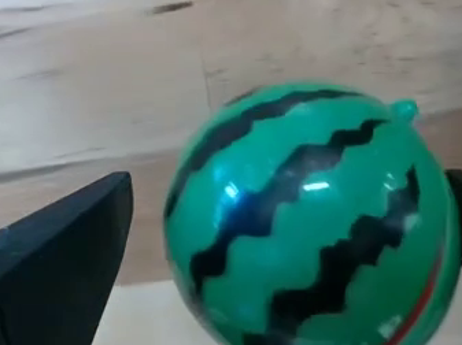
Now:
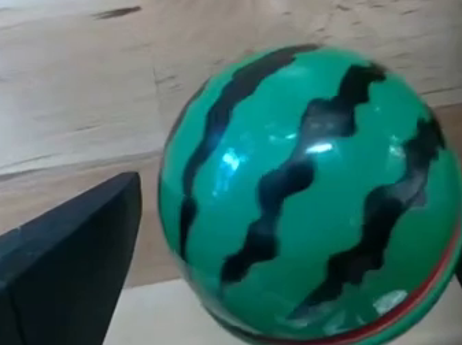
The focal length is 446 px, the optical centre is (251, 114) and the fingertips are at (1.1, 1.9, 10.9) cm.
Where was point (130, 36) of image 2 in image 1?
[182, 31]
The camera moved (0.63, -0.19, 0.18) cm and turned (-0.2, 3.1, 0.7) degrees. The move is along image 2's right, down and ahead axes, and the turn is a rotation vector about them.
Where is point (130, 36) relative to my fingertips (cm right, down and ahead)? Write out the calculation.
In image 1: (182, 31)
Lens distortion: small
With the camera's turn undone = (182, 31) rotated by (0.2, -3.1, -0.7) degrees = (156, 30)
Disparity in x = 156 − 130 = 26 px
Pixels from centre = 156 − 251 = -95 px
Depth = (focal length × move right − pixels from centre × move ahead) ÷ disparity = (446 × 0.63 − (-95) × 0.18) ÷ 26 = (280.98 − (-17.1)) ÷ 26 = 298.08 ÷ 26 = 11.5 cm
Right of the camera = (x − centre x) × depth ÷ focal length = (130 − 251) × 11.5 ÷ 446 = -3.1 cm
Down from the camera = (y − centre y) × depth ÷ focal length = (36 − 114) × 11.5 ÷ 446 = -2.0 cm
Offset = (right, down, depth) − fingertips = (-3.1, -2.0, 11.5) − (1.1, 1.9, 10.9) = (-4.2, -3.9, 0.6) cm
Would closing now pinch that exact spot? no
